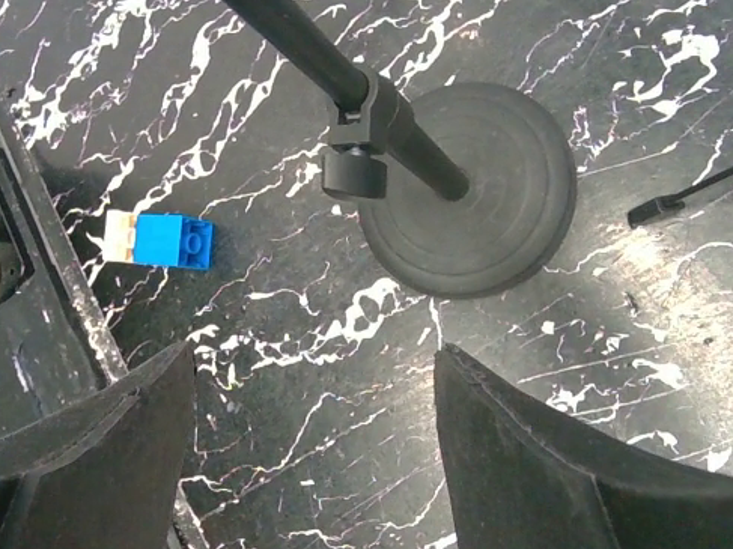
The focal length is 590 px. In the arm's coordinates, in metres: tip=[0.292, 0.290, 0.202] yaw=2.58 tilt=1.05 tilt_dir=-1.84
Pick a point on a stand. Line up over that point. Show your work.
Stand: pixel (462, 220)
Going straight down, the gripper lands at: (473, 351)
Gap right in the picture ≈ -0.001 m
Gap up in the picture ≈ 0.069 m
Picture right, in the arm's axes = (cos(yaw), sin(yaw)) = (cos(2.58), sin(2.58)) = (-0.846, 0.533)
Picture up, in the arm's axes = (-sin(yaw), cos(yaw)) = (-0.533, -0.846)
Move = gap right × picture right + gap up × picture up = -0.001 × (-0.846, 0.533) + 0.069 × (-0.533, -0.846) = (-0.036, -0.059) m
New position = tip + move = (0.292, 0.290) + (-0.036, -0.059) = (0.256, 0.231) m
Length of the move = √((-0.036)² + (-0.059)²) = 0.069 m
Lined up before moving (within 0.02 m)? 0.069 ≥ 0.02, so no
